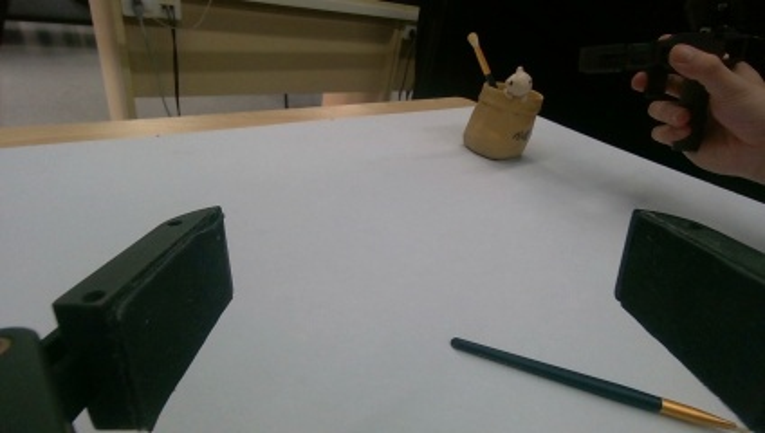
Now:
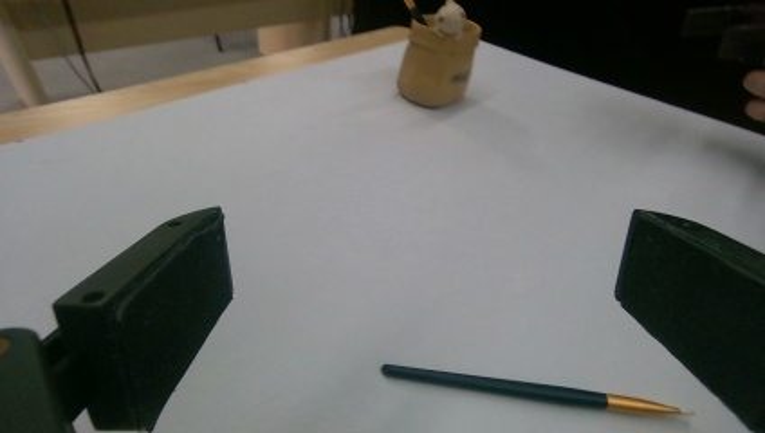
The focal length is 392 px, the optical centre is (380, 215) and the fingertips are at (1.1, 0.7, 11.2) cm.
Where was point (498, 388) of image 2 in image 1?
[559, 375]
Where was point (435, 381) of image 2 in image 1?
[500, 360]
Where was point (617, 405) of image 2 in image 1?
[670, 409]
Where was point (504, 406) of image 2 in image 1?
[563, 392]
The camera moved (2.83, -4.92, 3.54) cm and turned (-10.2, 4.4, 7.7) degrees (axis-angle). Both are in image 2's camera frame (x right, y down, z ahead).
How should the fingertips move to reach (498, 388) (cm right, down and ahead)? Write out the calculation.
Same point in image 1: (559, 375)
Lens distortion: small
Corrected for the turn = (559, 375) rotated by (10.2, -4.4, -7.7) degrees = (530, 274)
Shift in y = 274 - 388 = -114 px
Pixels from centre = 274 - 215 = 59 px
Depth = (focal length * move down - pixels from centre * move ahead) / shift = (392 * (-4.92) - 59 * 3.54) / (-114) = (-1928.64 - 208.86) / (-114) = -2137.5 / (-114) = 18.8 cm
Right of the camera = (x - centre x) * depth / focal length = (498 - 380) * 18.8 / 392 = 5.7 cm
Down from the camera = (y - centre y) * depth / focal length = (388 - 215) * 18.8 / 392 = 8.3 cm
From the fingertips = (right, down, depth) - fingertips = (5.7, 8.3, 18.8) - (1.1, 0.7, 11.2) = (4.6, 7.6, 7.6) cm
Between the fingers? no
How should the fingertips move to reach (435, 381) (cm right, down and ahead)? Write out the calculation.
Same point in image 1: (500, 360)
Lens distortion: small
Corrected for the turn = (500, 360) rotated by (10.2, -4.4, -7.7) degrees = (476, 269)
Shift in y = 269 - 381 = -112 px
Pixels from centre = 269 - 215 = 54 px
Depth = (focal length * move down - pixels from centre * move ahead) / shift = (392 * (-4.92) - 54 * 3.54) / (-112) = (-1928.64 - 191.16) / (-112) = -2119.8 / (-112) = 18.9 cm
Right of the camera = (x - centre x) * depth / focal length = (435 - 380) * 18.9 / 392 = 2.7 cm
Down from the camera = (y - centre y) * depth / focal length = (381 - 215) * 18.9 / 392 = 8.0 cm
From the fingertips = (right, down, depth) - fingertips = (2.7, 8.0, 18.9) - (1.1, 0.7, 11.2) = (1.6, 7.3, 7.7) cm
Between the fingers? no
